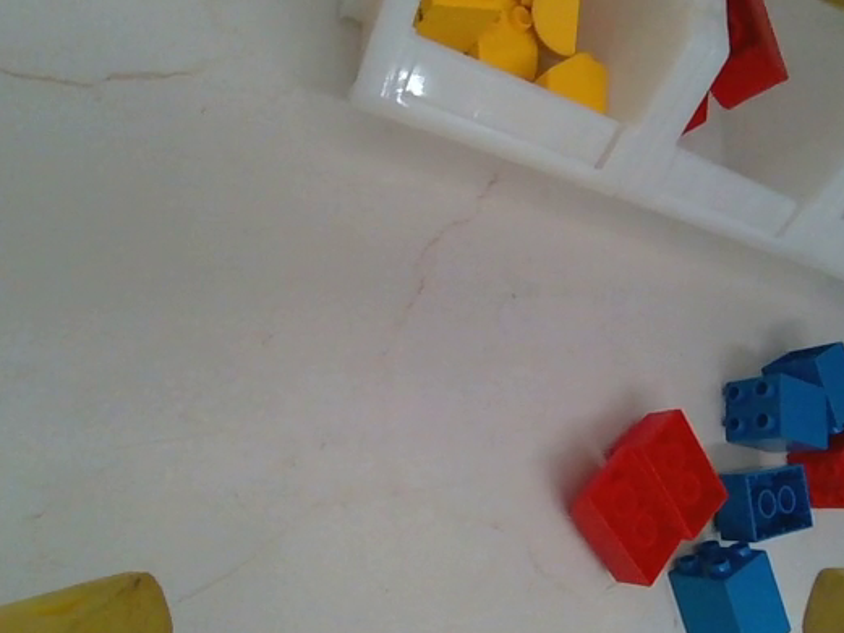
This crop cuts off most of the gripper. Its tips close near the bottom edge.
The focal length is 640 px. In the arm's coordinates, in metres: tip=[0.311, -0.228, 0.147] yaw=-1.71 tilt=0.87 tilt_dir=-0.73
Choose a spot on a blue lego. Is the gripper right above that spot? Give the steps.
Blue lego: at (726, 591)
Where the gripper would land: (259, 562)
Error right in the picture: about 0.182 m
Error up in the picture: about -0.018 m
Picture right, in the arm's axes = (cos(yaw), sin(yaw)) = (cos(-1.71), sin(-1.71)) = (-0.139, -0.990)
Picture up, in the arm's axes = (-sin(yaw), cos(yaw)) = (0.990, -0.139)
Move = error right * picture right + error up * picture up = 0.182 * (-0.139, -0.990) + (-0.018) * (0.990, -0.139) = (-0.043, -0.178) m
New position = tip + move = (0.311, -0.228) + (-0.043, -0.178) = (0.268, -0.406) m
Distance to move = sqrt((-0.043)^2 + (-0.178)^2) = 0.183 m
Lined up (within 0.02 m)? 0.183 >= 0.02, so no
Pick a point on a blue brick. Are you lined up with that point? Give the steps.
Blue brick: at (767, 505)
Where the gripper would land: (259, 562)
Error right in the picture: about 0.231 m
Error up in the picture: about 0.018 m
Picture right, in the arm's axes = (cos(yaw), sin(yaw)) = (cos(-1.71), sin(-1.71)) = (-0.139, -0.990)
Picture up, in the arm's axes = (-sin(yaw), cos(yaw)) = (0.990, -0.139)
Move = error right * picture right + error up * picture up = 0.231 * (-0.139, -0.990) + 0.018 * (0.990, -0.139) = (-0.014, -0.231) m
New position = tip + move = (0.311, -0.228) + (-0.014, -0.231) = (0.297, -0.459) m
Distance to move = sqrt((-0.014)^2 + (-0.231)^2) = 0.231 m
Lined up (within 0.02 m)? 0.231 >= 0.02, so no
